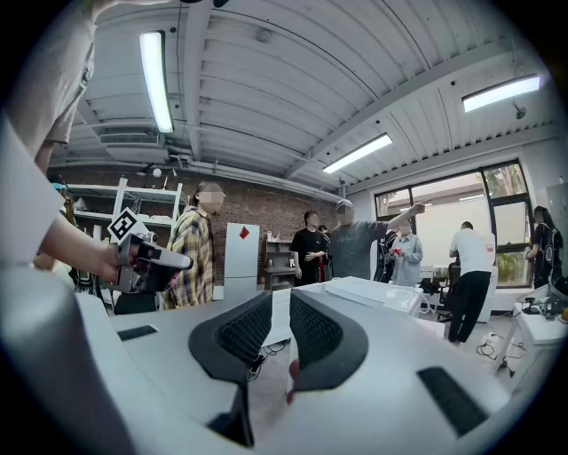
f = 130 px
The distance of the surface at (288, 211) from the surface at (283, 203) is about 0.8 ft.
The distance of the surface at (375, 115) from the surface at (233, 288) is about 10.3 ft.
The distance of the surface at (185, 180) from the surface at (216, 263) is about 5.9 ft.
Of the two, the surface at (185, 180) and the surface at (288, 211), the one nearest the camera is the surface at (185, 180).
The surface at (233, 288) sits 6.4 ft from the camera.
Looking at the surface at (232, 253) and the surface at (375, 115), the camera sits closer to the surface at (375, 115).
